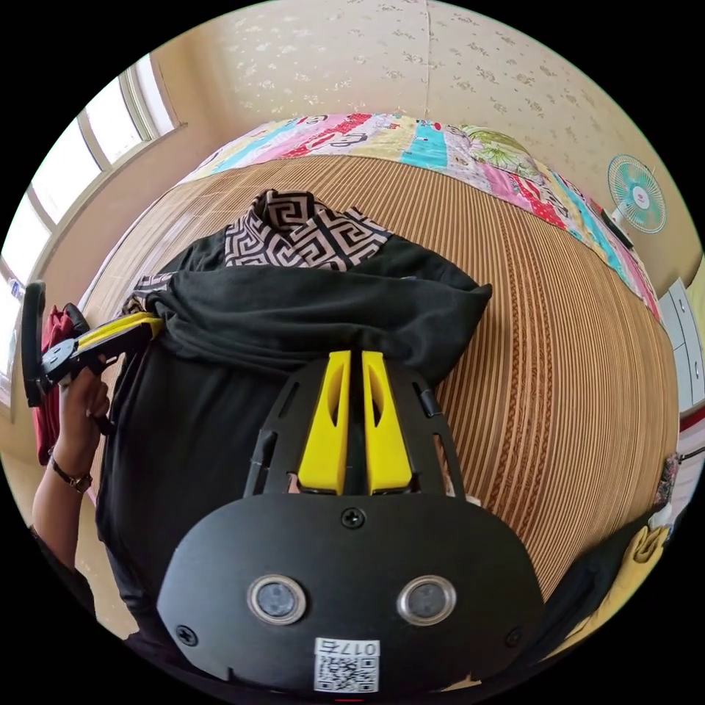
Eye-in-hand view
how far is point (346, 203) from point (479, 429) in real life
13.9 inches

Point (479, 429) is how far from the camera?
6.2 inches

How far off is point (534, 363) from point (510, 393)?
2.2 inches

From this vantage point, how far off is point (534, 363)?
6.9 inches

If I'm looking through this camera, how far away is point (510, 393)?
6.5 inches

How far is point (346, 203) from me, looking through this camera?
10.8 inches

